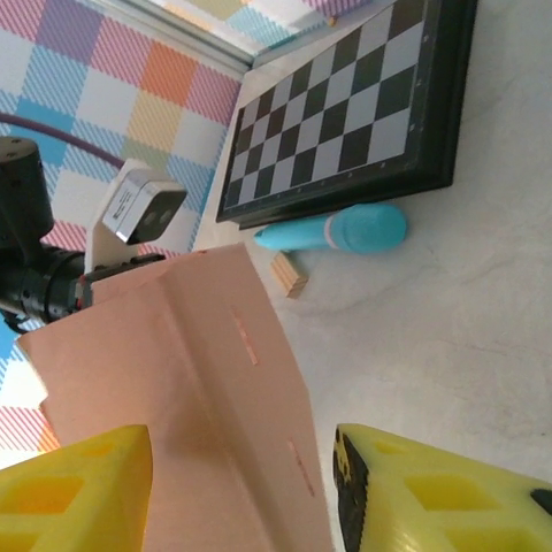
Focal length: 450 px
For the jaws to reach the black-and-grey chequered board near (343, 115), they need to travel 11 cm to the right, 2 cm up and 40 cm forward.
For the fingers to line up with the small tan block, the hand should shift 6 cm to the right.
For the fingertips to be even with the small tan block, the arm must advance 40 cm.
